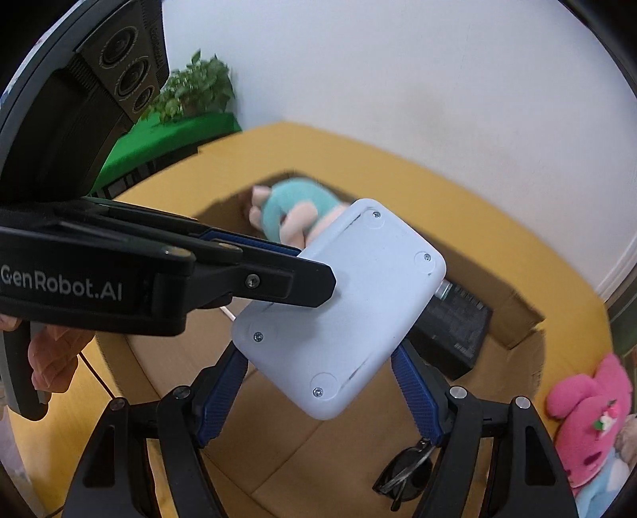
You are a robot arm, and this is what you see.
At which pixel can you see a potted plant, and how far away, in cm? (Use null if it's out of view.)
[194, 88], 68.8 cm
